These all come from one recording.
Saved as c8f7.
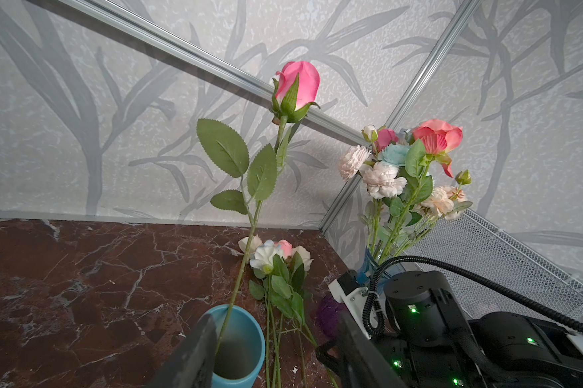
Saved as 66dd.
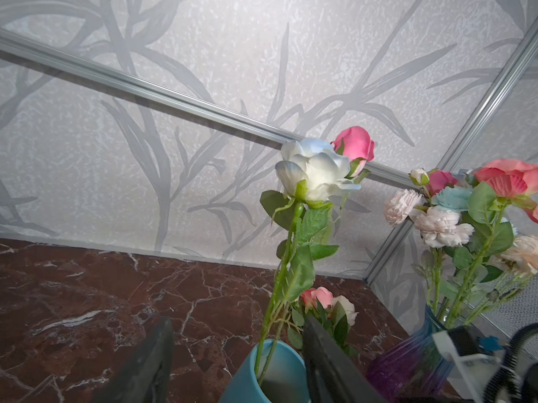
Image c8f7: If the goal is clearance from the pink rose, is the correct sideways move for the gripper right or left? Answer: left
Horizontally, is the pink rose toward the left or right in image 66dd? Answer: right
